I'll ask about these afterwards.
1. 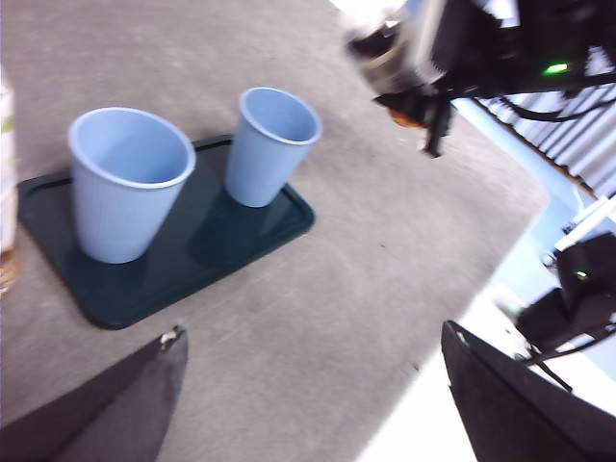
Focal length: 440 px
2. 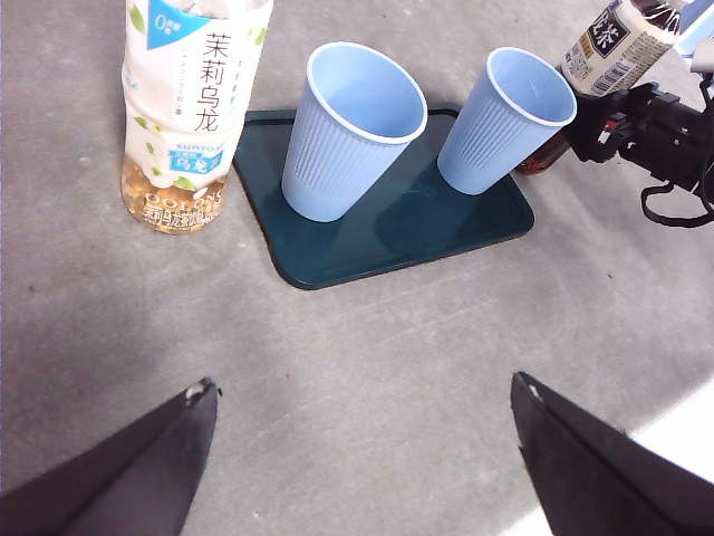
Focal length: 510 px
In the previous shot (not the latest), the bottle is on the left.
